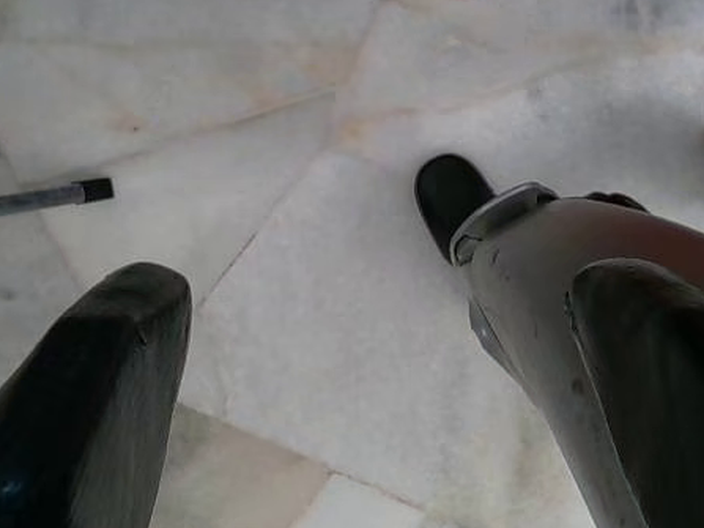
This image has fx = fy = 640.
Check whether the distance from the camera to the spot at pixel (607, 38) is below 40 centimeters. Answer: No
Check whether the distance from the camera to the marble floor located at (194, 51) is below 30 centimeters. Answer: No
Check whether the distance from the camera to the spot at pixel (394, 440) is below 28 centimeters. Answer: No
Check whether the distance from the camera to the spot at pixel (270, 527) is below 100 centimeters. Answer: Yes
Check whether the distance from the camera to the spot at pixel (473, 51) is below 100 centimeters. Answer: Yes
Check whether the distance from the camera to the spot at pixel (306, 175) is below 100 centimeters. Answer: Yes
